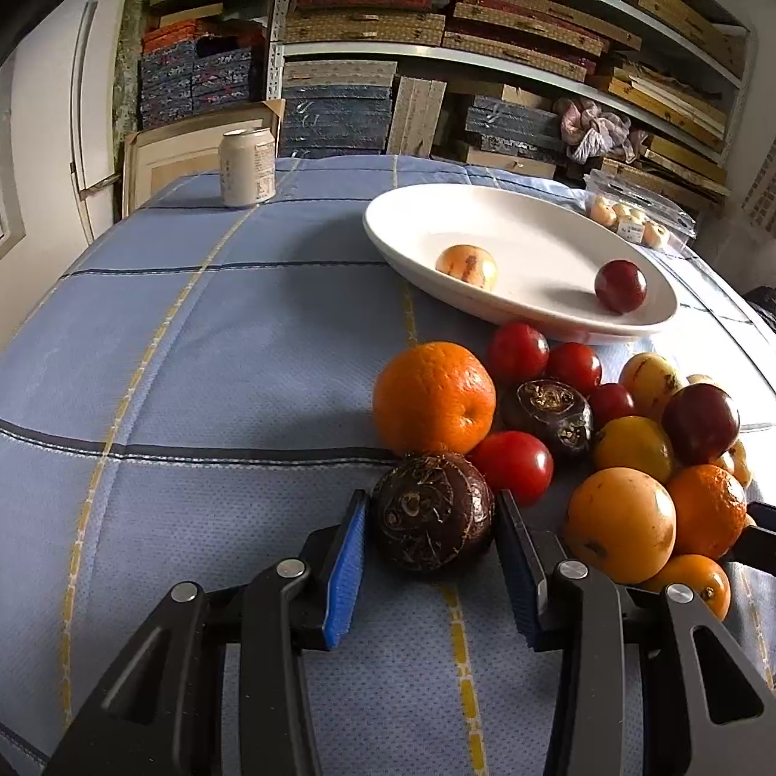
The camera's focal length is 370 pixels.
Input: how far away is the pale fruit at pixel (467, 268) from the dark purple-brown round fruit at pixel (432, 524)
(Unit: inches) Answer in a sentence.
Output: The segment joining the dark purple-brown round fruit at pixel (432, 524) and the pale fruit at pixel (467, 268) has a length of 5.8 in.
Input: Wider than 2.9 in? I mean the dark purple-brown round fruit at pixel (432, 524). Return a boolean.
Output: False
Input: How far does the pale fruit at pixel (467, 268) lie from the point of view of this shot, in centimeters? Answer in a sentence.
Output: From where the picture was taken, the pale fruit at pixel (467, 268) is about 19.7 cm away.
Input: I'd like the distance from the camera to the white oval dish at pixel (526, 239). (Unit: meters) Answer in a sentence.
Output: Measured from the camera, the white oval dish at pixel (526, 239) is 0.324 m away.
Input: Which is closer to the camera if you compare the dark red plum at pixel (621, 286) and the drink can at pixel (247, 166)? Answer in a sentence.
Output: Measured from the camera, the closer of the dark red plum at pixel (621, 286) and the drink can at pixel (247, 166) is the dark red plum.
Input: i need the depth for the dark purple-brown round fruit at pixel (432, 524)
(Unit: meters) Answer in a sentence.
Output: From where the picture was taken, the dark purple-brown round fruit at pixel (432, 524) is about 0.102 m away.
